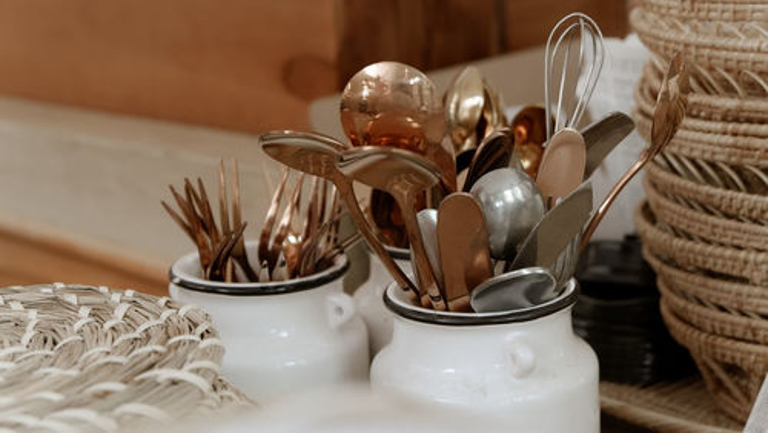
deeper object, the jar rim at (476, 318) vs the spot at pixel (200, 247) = The spot at pixel (200, 247)
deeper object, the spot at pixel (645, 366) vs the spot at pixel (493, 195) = The spot at pixel (645, 366)
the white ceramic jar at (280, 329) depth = 36in
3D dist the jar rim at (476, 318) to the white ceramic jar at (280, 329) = 5in
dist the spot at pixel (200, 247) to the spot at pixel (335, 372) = 4in
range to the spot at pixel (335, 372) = 36in
